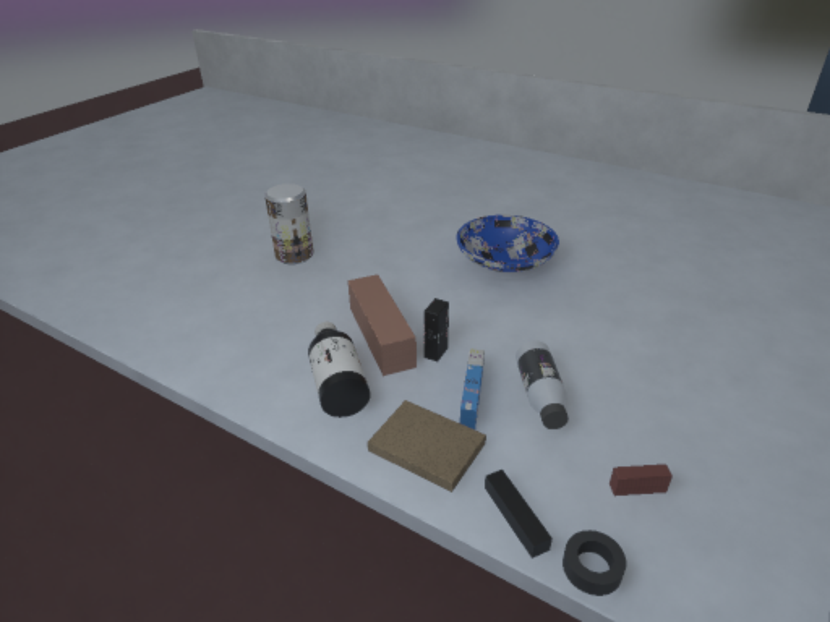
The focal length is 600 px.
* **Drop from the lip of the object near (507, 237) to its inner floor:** 42 millimeters
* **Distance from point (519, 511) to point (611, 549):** 91 millimeters
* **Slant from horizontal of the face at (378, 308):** 0°
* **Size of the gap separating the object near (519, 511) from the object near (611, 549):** 13 millimeters
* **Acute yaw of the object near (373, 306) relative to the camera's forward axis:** 20°
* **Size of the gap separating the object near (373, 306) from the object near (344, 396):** 26 millimeters
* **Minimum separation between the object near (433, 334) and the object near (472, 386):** 42 millimeters
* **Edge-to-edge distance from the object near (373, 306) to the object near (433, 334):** 17 millimeters
